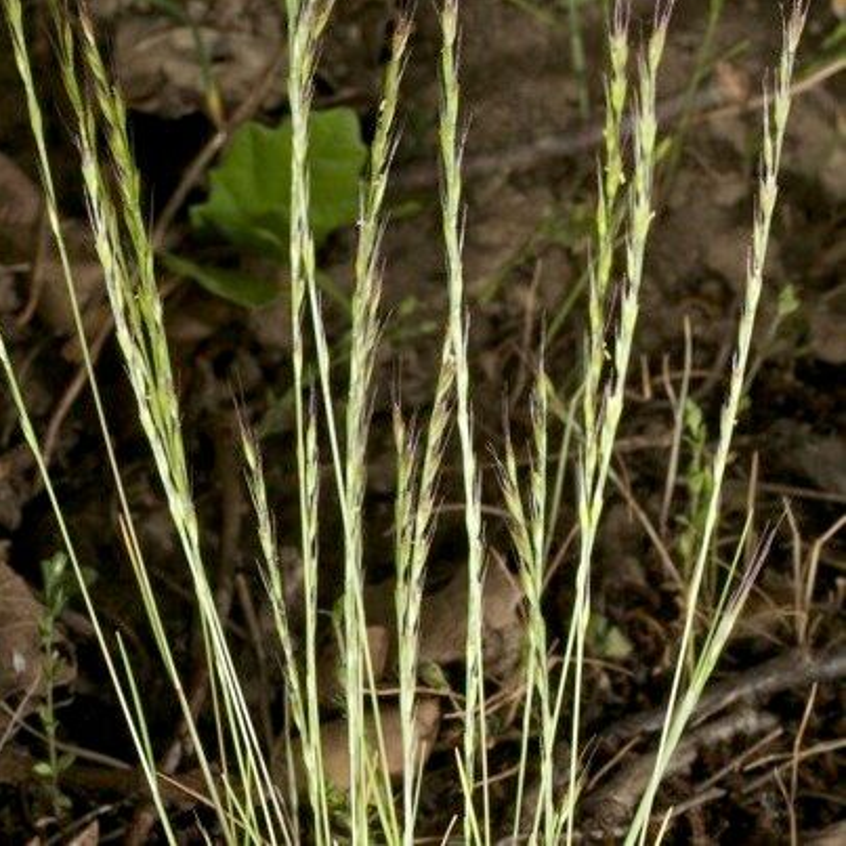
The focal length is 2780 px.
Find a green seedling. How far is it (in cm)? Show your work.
Location: (269, 200)
Edge pixels: (196, 282), (355, 114)
Size in the image = sqrt((355 - 196)**2 + (282 - 114)**2) = 231 px
True size ~ 3.4 cm
Depth = focal length * true size / size in the image = 2780 * 3.4 / 231 = 40.9 cm
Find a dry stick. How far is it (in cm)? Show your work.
Location: (595, 135)
Edge pixels: (402, 185), (842, 68)
Size in the image = sqrt((842 - 402)**2 + (185 - 68)**2) = 455 px
True size ~ 6.9 cm
Depth = focal length * true size / size in the image = 2780 * 6.9 / 455 = 42.2 cm
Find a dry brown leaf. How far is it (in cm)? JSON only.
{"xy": [3, 649], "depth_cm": 38.0}
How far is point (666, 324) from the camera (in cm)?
41.7
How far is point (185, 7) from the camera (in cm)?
44.0
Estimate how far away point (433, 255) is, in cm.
41.9
